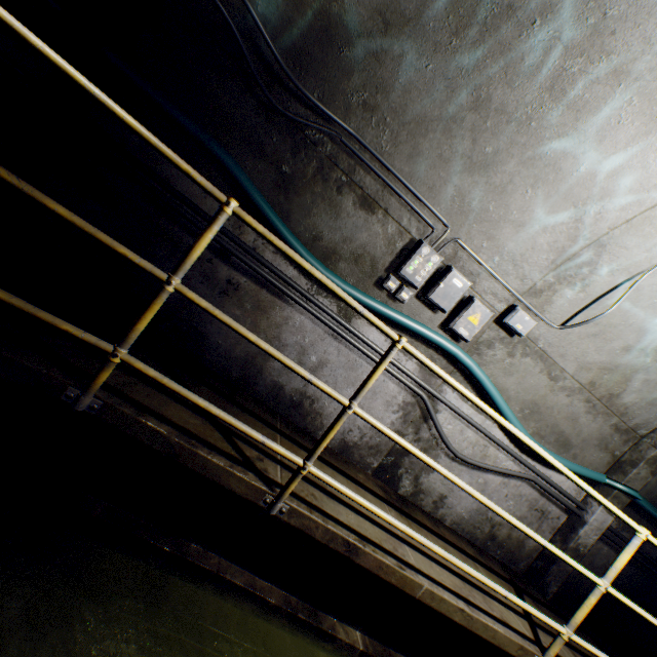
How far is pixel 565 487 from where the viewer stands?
405cm

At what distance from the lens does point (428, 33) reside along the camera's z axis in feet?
8.06

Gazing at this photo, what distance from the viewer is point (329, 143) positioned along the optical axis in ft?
9.64

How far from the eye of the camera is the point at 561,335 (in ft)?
11.7

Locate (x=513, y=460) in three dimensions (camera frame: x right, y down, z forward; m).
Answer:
(2.20, 1.56, 3.89)

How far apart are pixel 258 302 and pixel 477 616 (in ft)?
9.98

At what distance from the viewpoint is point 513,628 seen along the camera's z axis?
2.61 metres

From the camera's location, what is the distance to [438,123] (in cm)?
279

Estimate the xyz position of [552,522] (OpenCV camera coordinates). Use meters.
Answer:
(2.80, 2.42, 4.10)

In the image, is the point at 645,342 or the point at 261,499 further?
the point at 645,342

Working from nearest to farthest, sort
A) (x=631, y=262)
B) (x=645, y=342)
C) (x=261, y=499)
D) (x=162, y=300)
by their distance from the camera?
(x=162, y=300) → (x=261, y=499) → (x=631, y=262) → (x=645, y=342)

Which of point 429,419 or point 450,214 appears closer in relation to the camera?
point 450,214

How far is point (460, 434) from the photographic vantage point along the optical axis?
3.75 metres

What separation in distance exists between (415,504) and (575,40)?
14.1 ft

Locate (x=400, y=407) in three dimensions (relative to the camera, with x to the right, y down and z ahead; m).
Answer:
(0.79, 0.86, 3.60)

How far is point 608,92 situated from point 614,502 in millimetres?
4300

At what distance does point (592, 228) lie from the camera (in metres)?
2.98

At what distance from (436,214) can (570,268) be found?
4.73 ft

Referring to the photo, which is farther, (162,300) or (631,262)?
(631,262)

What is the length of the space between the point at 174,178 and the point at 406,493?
3942 mm

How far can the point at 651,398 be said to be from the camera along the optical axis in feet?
12.4

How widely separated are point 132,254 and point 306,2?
7.67 feet

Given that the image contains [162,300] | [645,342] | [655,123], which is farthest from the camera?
[645,342]
